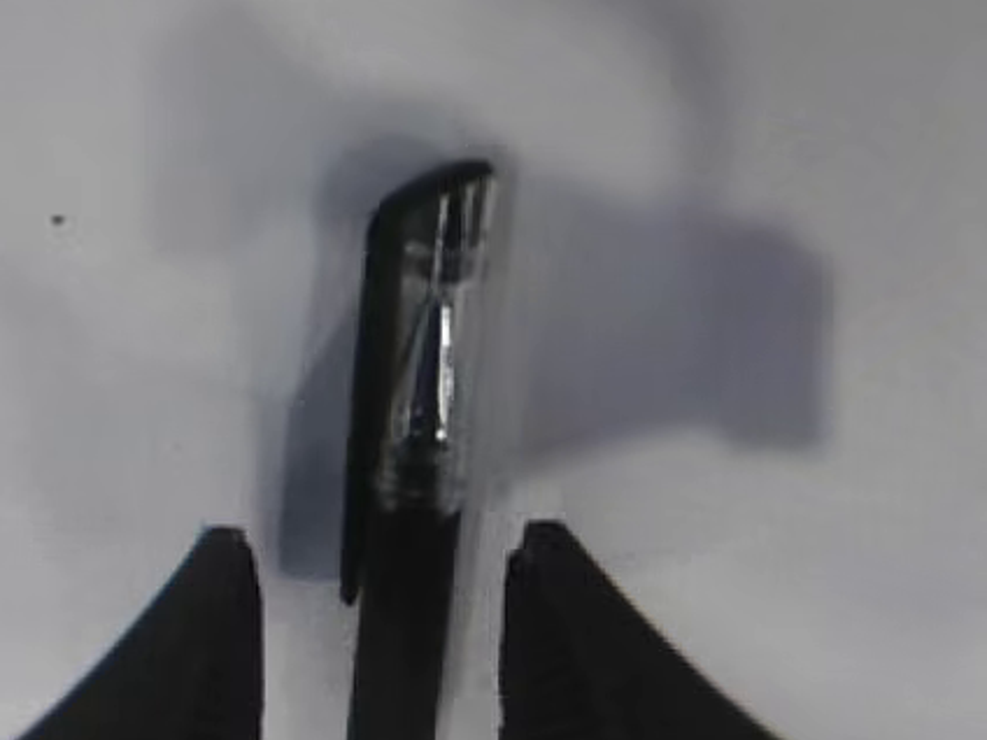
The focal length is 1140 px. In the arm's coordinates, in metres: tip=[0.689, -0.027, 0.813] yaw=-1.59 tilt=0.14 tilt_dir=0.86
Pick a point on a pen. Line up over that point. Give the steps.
Pen: pixel (417, 433)
Going straight down, the gripper lands at: (376, 540)
Gap right in the image ≈ 0.004 m
Gap up in the image ≈ 0.011 m
Image right, in the arm's axes = (cos(yaw), sin(yaw)) = (cos(-1.59), sin(-1.59)) = (-0.019, -1.000)
Image up, in the arm's axes = (-sin(yaw), cos(yaw)) = (1.000, -0.019)
Move = gap right × image right + gap up × image up = 0.004 × (-0.019, -1.000) + 0.011 × (1.000, -0.019) = (0.011, -0.004) m
Target = tip + move = (0.689, -0.027) + (0.011, -0.004) = (0.700, -0.031) m
Length of the move = √(0.011² + (-0.004)²) = 0.012 m
Lined up before the move (within 0.02 m)? 0.012 < 0.02, so yes
